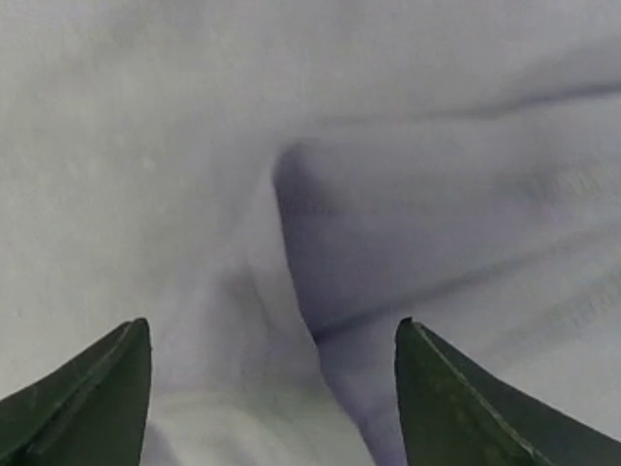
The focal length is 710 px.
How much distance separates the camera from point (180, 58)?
0.16m

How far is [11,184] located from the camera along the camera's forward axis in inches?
6.99

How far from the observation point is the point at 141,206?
17.6cm

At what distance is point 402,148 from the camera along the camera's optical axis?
16.5 centimetres

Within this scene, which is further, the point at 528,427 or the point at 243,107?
the point at 243,107

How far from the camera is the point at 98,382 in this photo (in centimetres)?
10.4

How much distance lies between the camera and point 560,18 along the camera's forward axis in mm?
153

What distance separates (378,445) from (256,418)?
1.34 inches

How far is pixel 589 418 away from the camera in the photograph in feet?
0.60

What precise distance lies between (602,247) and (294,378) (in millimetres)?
83

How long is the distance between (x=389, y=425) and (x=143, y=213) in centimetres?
8.6

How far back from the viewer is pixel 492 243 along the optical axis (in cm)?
17.0

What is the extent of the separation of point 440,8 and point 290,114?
4.0 centimetres

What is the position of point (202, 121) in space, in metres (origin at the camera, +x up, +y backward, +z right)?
(0.026, -0.168, -0.026)

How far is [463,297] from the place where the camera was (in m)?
0.17

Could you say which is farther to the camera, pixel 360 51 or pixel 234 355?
pixel 234 355

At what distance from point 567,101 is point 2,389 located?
16.7 centimetres

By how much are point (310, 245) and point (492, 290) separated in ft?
0.15

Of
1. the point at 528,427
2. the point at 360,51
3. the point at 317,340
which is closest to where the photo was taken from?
the point at 528,427

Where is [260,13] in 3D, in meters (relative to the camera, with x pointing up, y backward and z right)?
(0.049, -0.159, -0.011)

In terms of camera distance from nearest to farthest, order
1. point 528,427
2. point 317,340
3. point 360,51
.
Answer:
point 528,427 < point 360,51 < point 317,340

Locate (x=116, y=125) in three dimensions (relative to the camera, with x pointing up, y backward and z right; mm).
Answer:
(26, -170, -47)

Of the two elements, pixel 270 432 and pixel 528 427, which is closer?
pixel 528 427
